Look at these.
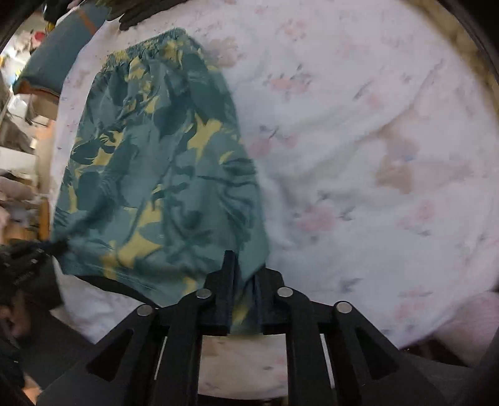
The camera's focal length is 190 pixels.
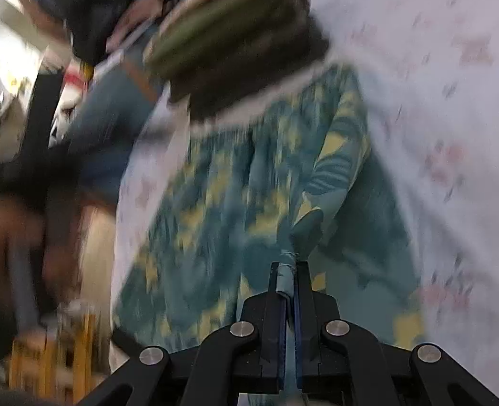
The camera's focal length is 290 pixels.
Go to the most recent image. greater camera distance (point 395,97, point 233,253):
Point 233,253.
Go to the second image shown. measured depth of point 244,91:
0.466 meters.
